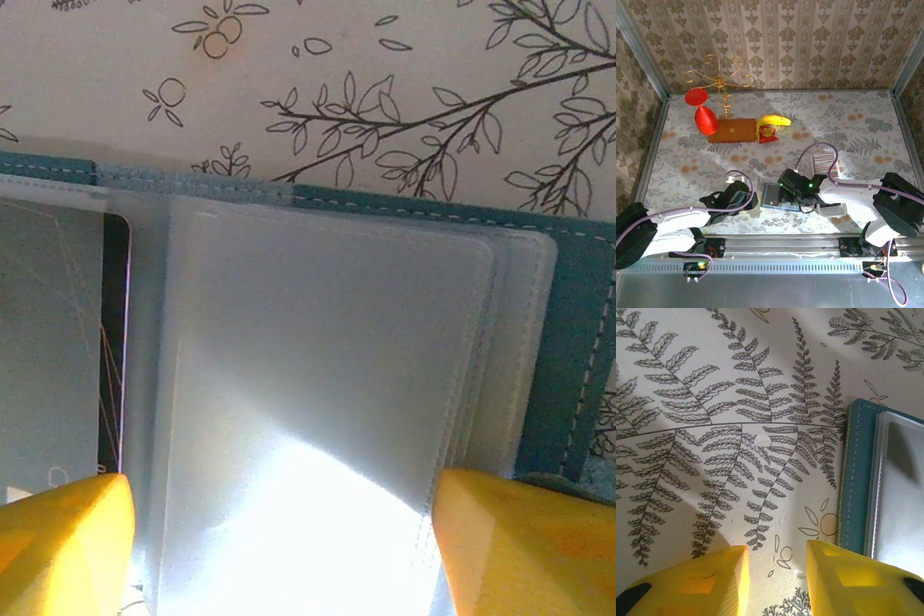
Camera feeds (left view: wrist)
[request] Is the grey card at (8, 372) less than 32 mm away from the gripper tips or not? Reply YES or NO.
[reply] NO
